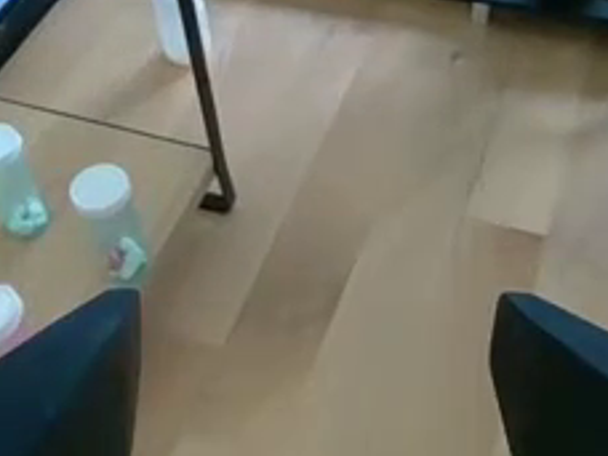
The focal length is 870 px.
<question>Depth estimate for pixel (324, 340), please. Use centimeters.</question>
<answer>45 cm</answer>
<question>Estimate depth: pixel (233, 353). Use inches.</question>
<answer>18 in</answer>
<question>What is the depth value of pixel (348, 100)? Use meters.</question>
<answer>0.56 m</answer>
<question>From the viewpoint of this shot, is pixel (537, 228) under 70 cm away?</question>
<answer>Yep</answer>
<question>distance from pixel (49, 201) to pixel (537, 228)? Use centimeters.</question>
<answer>27 cm</answer>
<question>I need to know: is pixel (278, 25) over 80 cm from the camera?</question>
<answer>Nope</answer>
